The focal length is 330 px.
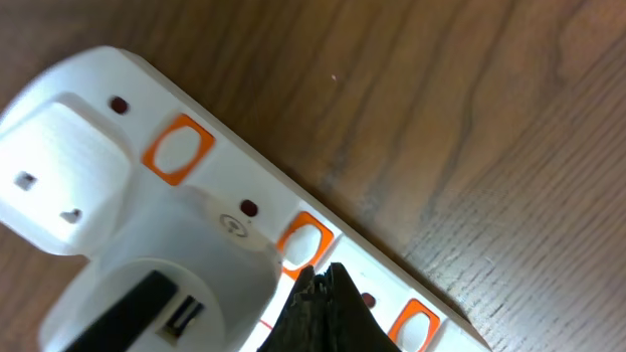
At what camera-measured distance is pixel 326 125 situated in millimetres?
130

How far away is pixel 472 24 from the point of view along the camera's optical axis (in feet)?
0.40

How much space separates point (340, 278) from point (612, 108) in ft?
0.43

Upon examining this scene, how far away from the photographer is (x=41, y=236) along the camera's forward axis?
109mm

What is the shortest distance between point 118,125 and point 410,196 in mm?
111

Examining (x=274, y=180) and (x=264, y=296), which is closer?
(x=264, y=296)

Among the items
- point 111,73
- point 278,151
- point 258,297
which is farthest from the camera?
point 278,151

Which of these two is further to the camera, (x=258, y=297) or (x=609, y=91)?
(x=609, y=91)

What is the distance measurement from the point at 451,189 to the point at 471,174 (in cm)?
1.0

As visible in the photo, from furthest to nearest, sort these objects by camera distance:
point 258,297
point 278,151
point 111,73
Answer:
1. point 278,151
2. point 111,73
3. point 258,297

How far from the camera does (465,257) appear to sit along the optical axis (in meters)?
0.14

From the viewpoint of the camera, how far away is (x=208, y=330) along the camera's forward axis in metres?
0.08

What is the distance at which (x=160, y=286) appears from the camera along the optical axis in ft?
0.25

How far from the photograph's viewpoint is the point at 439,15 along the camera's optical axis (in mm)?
122

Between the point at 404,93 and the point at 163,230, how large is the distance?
0.321 ft

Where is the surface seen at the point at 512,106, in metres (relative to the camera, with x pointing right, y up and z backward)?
(0.079, 0.028, -0.127)

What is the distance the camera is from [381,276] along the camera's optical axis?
0.397 feet

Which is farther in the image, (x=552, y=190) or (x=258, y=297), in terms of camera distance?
(x=552, y=190)

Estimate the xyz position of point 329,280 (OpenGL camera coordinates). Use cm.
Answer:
(0.4, -2.6, -8.2)

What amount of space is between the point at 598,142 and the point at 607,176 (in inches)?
0.60

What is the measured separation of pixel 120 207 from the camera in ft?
0.36

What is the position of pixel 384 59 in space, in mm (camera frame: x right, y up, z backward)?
(27, 45, -125)

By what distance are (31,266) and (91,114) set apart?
0.09m
